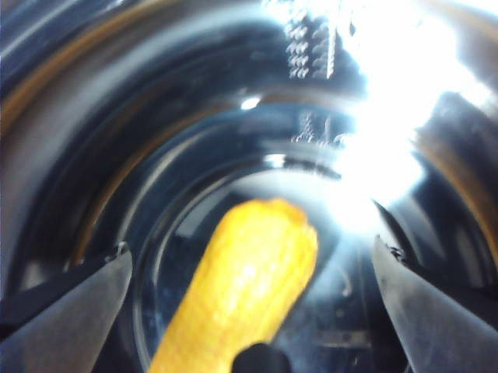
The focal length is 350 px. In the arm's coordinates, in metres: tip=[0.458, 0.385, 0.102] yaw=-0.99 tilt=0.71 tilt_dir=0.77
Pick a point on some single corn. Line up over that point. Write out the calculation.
Single corn: at (245, 288)
Spot straight below the gripper: (255, 253)
Offset right in the picture ~ -0.002 m
Offset up in the picture ~ -0.013 m
Picture right, in the arm's axes = (cos(yaw), sin(yaw)) = (cos(-0.99), sin(-0.99)) = (0.549, -0.836)
Picture up, in the arm's axes = (-sin(yaw), cos(yaw)) = (0.836, 0.549)
Move = offset right * picture right + offset up * picture up = -0.002 * (0.549, -0.836) + (-0.013) * (0.836, 0.549) = (-0.012, -0.005) m
Goal = tip + move = (0.458, 0.385) + (-0.012, -0.005) = (0.446, 0.380) m
Length of the move = sqrt((-0.012)**2 + (-0.005)**2) = 0.013 m
Already lined up (within 0.02 m)? 0.013 < 0.02, so yes
